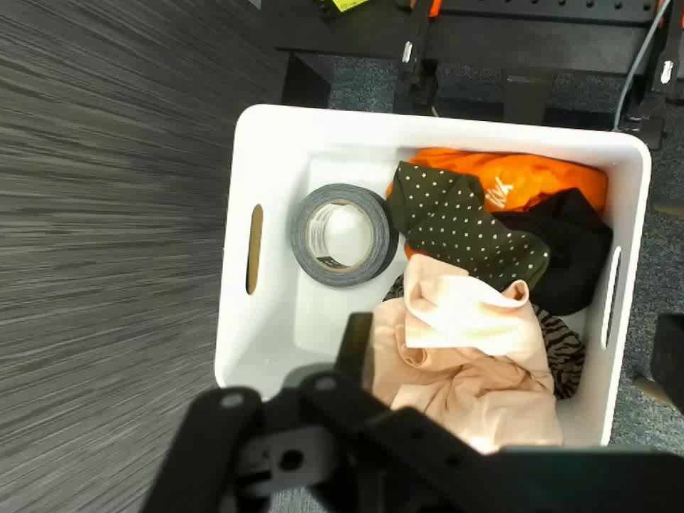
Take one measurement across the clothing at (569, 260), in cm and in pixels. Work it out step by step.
Physical size ≈ 12.1 cm
Opposite edges: (543, 202), (589, 303)
Size in pixels = sqrt((589 - 543)^2 + (303 - 202)^2) = 111 px
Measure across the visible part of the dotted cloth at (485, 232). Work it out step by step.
Physical size ≈ 19.0 cm
Opposite edges: (392, 187), (547, 263)
Size in pixels = sqrt((547 - 392)^2 + (263 - 187)^2) = 173 px
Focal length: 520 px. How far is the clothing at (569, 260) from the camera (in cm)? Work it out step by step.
Depth = focal length * physical size / size in pixels = 520 * 12.1 / 111 = 56.7 cm
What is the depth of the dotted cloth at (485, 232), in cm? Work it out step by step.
Depth = focal length * physical size / size in pixels = 520 * 19.0 / 173 = 57.1 cm
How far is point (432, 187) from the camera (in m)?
0.566
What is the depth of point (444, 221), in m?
0.560
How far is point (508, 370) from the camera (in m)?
0.550
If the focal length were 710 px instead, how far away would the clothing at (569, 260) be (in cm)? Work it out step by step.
Depth = focal length * physical size / size in pixels = 710 * 12.1 / 111 = 77.4 cm
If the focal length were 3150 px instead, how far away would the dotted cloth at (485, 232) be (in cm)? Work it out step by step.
Depth = focal length * physical size / size in pixels = 3150 * 19.0 / 173 = 346.0 cm
